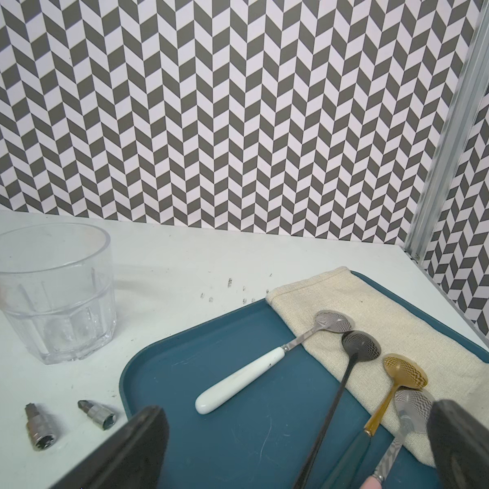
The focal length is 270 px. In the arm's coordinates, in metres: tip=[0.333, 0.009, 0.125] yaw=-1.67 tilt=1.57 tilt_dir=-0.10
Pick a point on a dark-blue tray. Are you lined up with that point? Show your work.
Dark-blue tray: pixel (165, 373)
Going straight down, the gripper lands: below the picture
Gap right in the picture: about -0.085 m
Gap up in the picture: about 0.103 m
Picture right, in the arm's axes = (cos(yaw), sin(yaw)) = (cos(-1.67), sin(-1.67)) = (-0.099, -0.995)
Picture up, in the arm's axes = (-sin(yaw), cos(yaw)) = (0.995, -0.099)
Move = gap right * picture right + gap up * picture up = -0.085 * (-0.099, -0.995) + 0.103 * (0.995, -0.099) = (0.111, 0.074) m
New position = tip + move = (0.333, 0.009) + (0.111, 0.074) = (0.444, 0.083) m
Distance to move = sqrt(0.111^2 + 0.074^2) = 0.133 m
Lined up (within 0.02 m)? 0.133 >= 0.02, so no
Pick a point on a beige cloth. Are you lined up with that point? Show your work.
Beige cloth: pixel (440, 351)
Going straight down, the gripper lands: below the picture
Gap right in the picture: about 0.185 m
Gap up in the picture: about 0.154 m
Picture right, in the arm's axes = (cos(yaw), sin(yaw)) = (cos(-1.67), sin(-1.67)) = (-0.099, -0.995)
Picture up, in the arm's axes = (-sin(yaw), cos(yaw)) = (0.995, -0.099)
Move = gap right * picture right + gap up * picture up = 0.185 * (-0.099, -0.995) + 0.154 * (0.995, -0.099) = (0.135, -0.199) m
New position = tip + move = (0.333, 0.009) + (0.135, -0.199) = (0.468, -0.190) m
Distance to move = sqrt(0.135^2 + (-0.199)^2) = 0.240 m
Lined up (within 0.02 m)? 0.240 >= 0.02, so no
